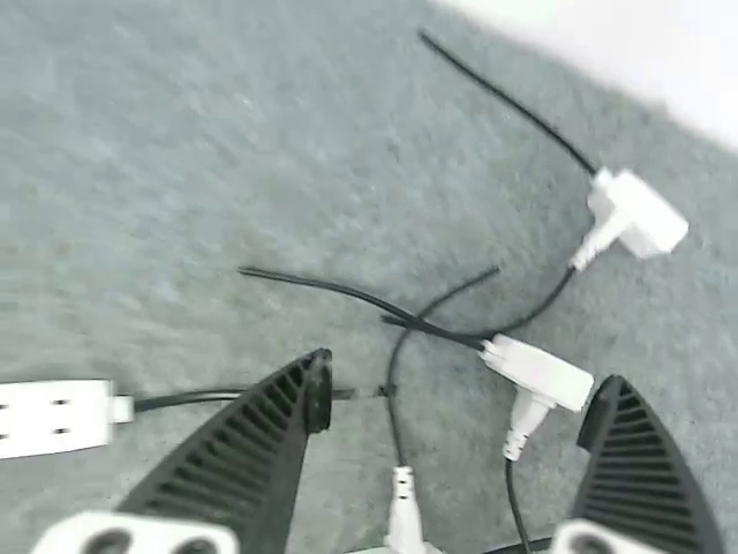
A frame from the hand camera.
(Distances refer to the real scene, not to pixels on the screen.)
As the crow flies, point <286, 442> to point <76, 229> is 20.0 centimeters.
Of point <286, 442> and point <194, 347>, the one nearer the lens is point <286, 442>.
The distance from the camera to point <234, 321> is 25.8 centimeters.
